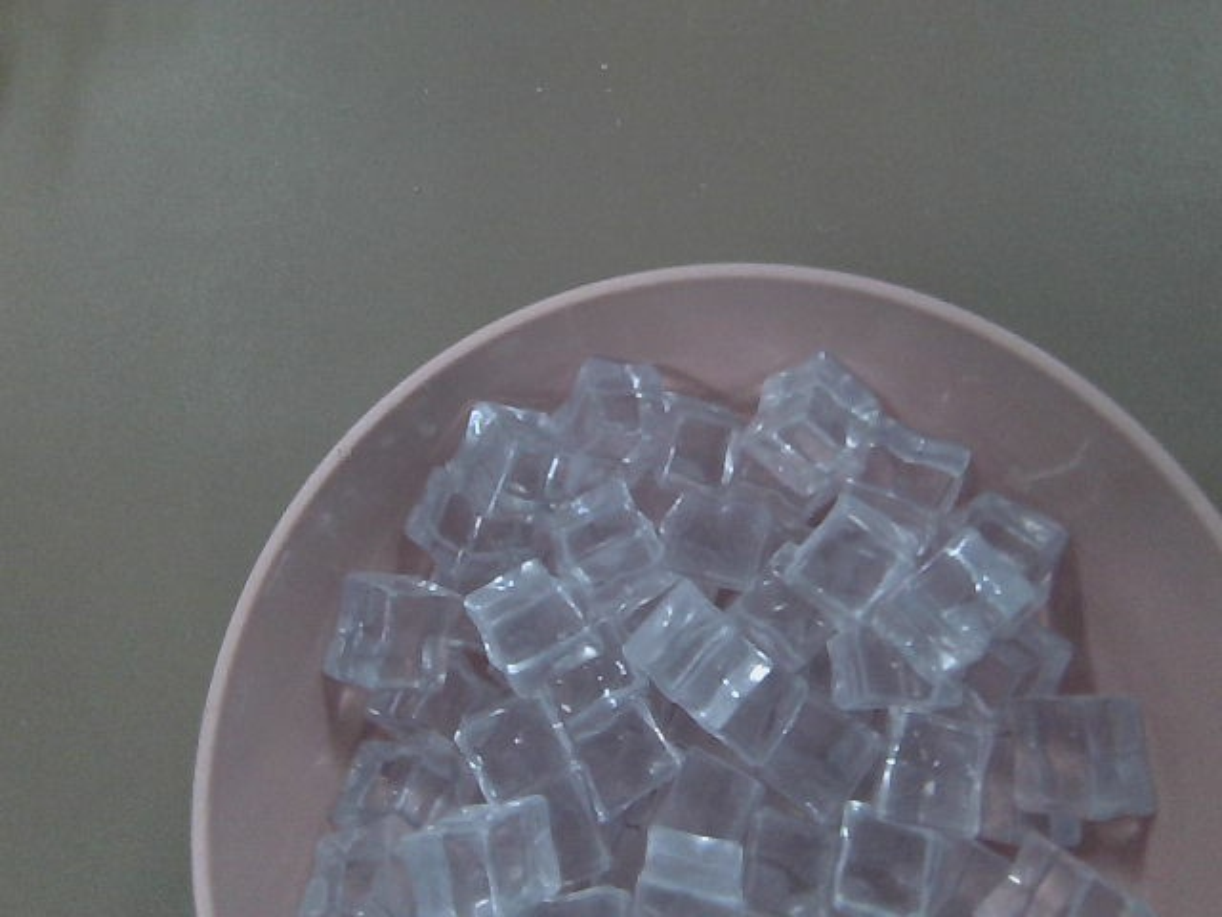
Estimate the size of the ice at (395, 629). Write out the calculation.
True size ≈ 2.5 cm
Endpoints: (381, 688), (408, 578)
Size in pixels = √((408 − 381)² + (688 − 578)²) = 113 px
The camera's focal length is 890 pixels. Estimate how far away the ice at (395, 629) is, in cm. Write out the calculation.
Depth = focal length × true size ÷ size in pixels = 890 × 2.5 ÷ 113 = 19.7 cm
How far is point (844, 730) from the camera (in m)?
0.199
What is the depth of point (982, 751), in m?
0.192
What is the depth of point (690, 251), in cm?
29.9
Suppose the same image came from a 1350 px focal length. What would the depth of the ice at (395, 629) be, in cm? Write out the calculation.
Depth = focal length × true size ÷ size in pixels = 1350 × 2.5 ÷ 113 = 29.9 cm
